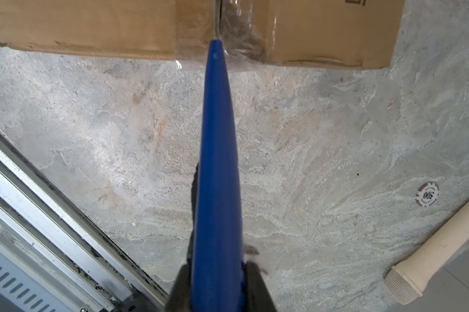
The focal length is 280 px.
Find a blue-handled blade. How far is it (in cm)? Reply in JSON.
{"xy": [216, 274], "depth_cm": 7.3}
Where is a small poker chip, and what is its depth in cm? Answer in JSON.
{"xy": [429, 191], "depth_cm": 45.0}
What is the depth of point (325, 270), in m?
0.45
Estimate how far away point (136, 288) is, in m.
0.39
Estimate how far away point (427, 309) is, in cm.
52.9
